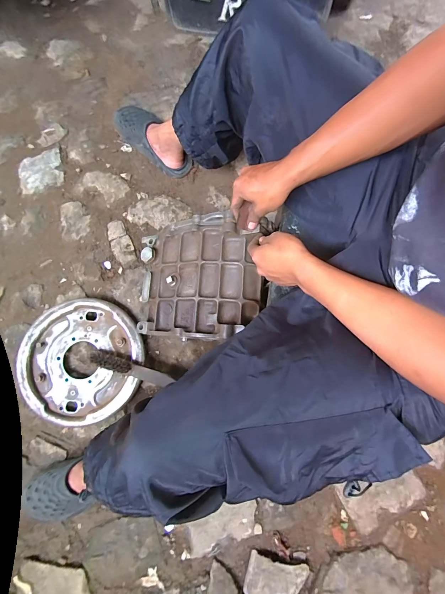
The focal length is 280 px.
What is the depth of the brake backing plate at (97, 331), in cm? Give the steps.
Edge pixels: (16, 359), (145, 359)
Real span ≈ 32.1 cm
Span in pixels = 145 - 16 = 129 px
Distance = focal length × real span / span in pixels = 280 × 32.1 / 129 = 69.7 cm
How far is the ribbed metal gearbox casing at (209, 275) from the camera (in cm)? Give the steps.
Edge pixels: (207, 213), (207, 341)
Real span ≈ 26.6 cm
Span in pixels = 341 - 213 = 128 px
Distance = focal length × real span / span in pixels = 280 × 26.6 / 128 = 58.2 cm
